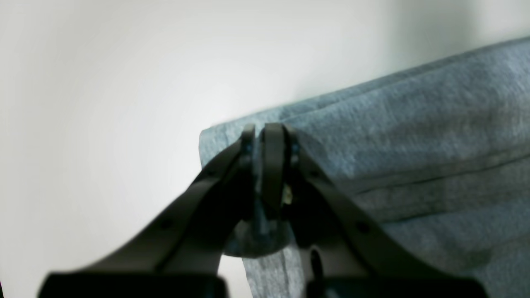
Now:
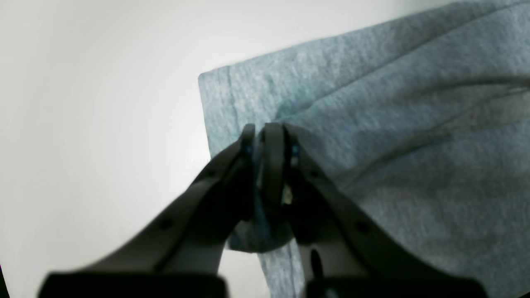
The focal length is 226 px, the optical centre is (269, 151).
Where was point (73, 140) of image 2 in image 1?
[77, 230]
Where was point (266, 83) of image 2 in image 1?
hidden
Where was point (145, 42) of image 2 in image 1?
[148, 146]
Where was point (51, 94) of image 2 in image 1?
[60, 189]
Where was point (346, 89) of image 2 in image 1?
hidden
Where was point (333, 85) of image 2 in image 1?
hidden
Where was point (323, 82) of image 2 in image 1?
hidden
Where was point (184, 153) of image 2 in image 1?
hidden
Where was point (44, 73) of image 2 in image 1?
[55, 171]
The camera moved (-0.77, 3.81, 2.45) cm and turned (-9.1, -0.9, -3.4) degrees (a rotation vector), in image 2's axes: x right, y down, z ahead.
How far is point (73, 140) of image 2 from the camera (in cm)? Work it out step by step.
Same point in image 1: (77, 230)
Lens distortion: small
Corrected for the turn = (77, 230) rotated by (9.1, 0.9, 3.4) degrees = (87, 180)
Parallax in y = 180 - 140 = 40 px
Pixels from centre = 180 - 151 = 29 px
Depth = (focal length * move down - pixels from centre * move ahead) / parallax = (226 * 3.81 - 29 * 2.45) / 40 = (861.06 - 71.05) / 40 = 790.01 / 40 = 19.8 cm
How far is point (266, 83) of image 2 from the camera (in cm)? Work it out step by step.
Same point in image 1: hidden, so can't triangulate
Estimated depth: about 15.4 cm
